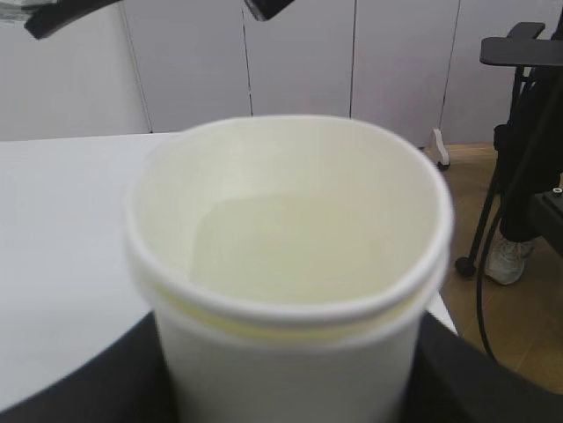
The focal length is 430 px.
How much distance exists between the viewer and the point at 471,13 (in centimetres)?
166.4

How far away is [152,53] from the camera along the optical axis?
1502mm

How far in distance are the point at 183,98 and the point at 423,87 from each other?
0.975m

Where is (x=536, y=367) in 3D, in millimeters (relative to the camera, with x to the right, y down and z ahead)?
(647, 433, 1109)

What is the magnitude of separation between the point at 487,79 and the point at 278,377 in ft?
6.663

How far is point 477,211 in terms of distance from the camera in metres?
1.658

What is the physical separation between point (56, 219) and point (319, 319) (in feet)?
1.338

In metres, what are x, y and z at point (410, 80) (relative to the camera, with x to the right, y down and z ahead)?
(0.526, -0.474, 1.773)

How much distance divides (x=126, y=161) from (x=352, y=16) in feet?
4.353

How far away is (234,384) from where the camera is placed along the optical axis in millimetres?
69

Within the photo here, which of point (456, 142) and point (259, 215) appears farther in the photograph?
point (456, 142)

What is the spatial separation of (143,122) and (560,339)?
1450 mm

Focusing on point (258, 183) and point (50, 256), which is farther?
point (50, 256)

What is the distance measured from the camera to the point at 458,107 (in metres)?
1.884

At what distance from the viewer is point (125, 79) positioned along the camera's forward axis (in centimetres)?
137.3

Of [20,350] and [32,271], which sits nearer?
[20,350]

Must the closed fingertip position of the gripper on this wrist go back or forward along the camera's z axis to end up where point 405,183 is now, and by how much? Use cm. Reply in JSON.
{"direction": "back", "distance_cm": 2.4}

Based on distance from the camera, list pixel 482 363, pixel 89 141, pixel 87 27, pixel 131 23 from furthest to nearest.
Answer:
pixel 131 23 → pixel 87 27 → pixel 89 141 → pixel 482 363

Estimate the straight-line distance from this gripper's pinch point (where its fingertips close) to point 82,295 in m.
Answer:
0.256

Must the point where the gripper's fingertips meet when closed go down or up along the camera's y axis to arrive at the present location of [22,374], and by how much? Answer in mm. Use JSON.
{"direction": "down", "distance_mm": 77}

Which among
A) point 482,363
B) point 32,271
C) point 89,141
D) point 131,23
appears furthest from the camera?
point 131,23

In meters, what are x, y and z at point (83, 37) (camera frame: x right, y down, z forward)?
(-0.491, -0.395, 1.082)

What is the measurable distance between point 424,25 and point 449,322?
160.6cm

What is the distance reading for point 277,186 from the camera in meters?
0.114

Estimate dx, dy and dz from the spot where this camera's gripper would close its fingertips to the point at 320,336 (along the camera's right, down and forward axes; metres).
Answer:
(0.004, -0.011, -0.056)

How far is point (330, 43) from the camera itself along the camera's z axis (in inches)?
64.15

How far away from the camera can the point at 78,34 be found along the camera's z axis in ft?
3.477
